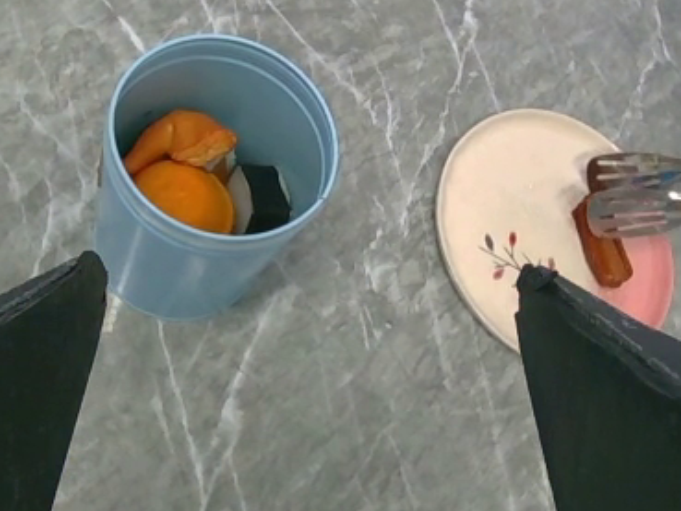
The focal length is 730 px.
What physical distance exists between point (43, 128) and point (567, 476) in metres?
0.421

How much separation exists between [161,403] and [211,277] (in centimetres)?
10.6

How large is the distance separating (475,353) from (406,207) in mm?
114

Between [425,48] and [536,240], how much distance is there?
0.179 m

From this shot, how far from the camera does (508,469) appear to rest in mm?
494

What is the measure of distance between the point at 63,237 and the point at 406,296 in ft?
0.749

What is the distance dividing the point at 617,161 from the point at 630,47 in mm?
190

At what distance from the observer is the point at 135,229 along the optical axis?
0.335 m

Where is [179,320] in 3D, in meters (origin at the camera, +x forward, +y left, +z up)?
(0.448, 0.098, -0.039)

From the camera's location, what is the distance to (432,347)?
1.645 ft

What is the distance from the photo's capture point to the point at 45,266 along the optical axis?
16.97 inches

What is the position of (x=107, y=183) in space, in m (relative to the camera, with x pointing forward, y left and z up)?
(0.334, 0.108, 0.034)

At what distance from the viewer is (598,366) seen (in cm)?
10.5

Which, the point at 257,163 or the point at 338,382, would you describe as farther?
the point at 338,382

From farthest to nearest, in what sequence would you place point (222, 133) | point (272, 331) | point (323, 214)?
1. point (323, 214)
2. point (272, 331)
3. point (222, 133)

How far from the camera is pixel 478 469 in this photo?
487 millimetres

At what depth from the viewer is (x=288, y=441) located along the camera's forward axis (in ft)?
1.478

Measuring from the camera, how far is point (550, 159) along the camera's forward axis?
57.8 centimetres

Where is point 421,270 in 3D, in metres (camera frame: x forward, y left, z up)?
(0.517, -0.058, -0.010)

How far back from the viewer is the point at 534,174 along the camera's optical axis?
0.567 m

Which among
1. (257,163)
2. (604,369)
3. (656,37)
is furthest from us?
(656,37)

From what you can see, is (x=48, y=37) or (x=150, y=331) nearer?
(x=150, y=331)
